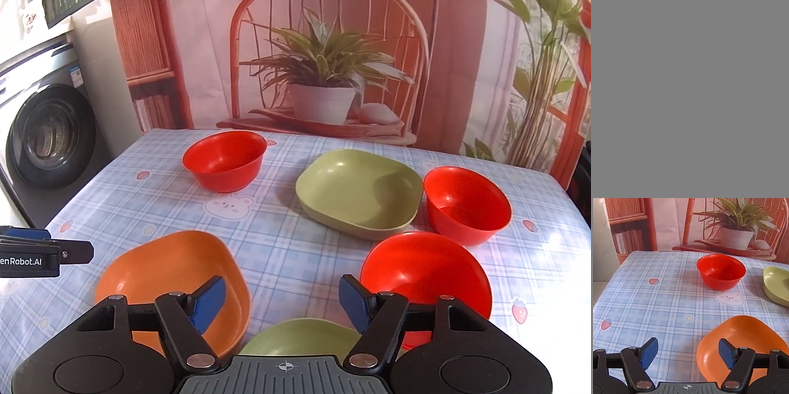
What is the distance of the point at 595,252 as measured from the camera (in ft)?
3.297

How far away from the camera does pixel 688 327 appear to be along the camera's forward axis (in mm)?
278

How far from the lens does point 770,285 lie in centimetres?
36.9

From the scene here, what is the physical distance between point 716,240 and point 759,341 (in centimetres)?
45.0

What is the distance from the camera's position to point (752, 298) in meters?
0.339

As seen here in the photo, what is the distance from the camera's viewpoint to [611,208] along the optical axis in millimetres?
463

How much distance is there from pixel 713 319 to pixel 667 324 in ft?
0.299

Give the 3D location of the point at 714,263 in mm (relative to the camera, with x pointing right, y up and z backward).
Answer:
(63, 86, -384)

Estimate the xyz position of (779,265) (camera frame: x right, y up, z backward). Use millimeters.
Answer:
(325, 115, -470)

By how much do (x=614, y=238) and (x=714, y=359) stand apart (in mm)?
624

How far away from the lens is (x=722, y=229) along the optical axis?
0.531 meters

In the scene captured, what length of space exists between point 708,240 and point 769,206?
0.958 ft

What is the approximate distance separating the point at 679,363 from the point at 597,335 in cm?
17.7

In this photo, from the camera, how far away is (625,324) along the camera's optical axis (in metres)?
0.277

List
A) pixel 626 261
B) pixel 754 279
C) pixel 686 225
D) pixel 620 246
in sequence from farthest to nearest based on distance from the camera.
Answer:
pixel 620 246 > pixel 686 225 > pixel 626 261 > pixel 754 279

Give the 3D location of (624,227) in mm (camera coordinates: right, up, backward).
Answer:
(-271, 285, -526)

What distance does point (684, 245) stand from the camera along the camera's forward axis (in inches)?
23.57

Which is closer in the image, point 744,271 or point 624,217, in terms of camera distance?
point 744,271

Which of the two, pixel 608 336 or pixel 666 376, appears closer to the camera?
pixel 666 376

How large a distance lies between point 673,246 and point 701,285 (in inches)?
12.13

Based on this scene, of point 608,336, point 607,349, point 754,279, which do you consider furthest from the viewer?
point 754,279

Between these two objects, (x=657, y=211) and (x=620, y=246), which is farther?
(x=620, y=246)

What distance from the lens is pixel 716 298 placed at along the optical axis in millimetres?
335
